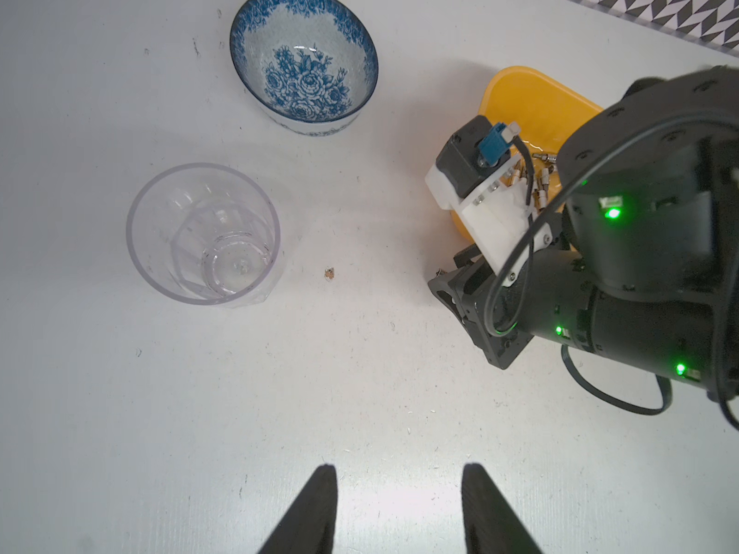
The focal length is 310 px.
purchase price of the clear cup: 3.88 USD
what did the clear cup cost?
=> The clear cup cost 3.88 USD.
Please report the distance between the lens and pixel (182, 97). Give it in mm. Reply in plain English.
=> Close to 291 millimetres.
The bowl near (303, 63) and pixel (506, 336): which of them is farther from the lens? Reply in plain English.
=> The farther one is the bowl near (303, 63).
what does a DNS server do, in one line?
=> It translates domain names into IP addresses.
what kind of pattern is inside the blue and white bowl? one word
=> floral
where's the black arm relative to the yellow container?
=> partly over it
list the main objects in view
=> bowl, clear cup, yellow container, black robot arm
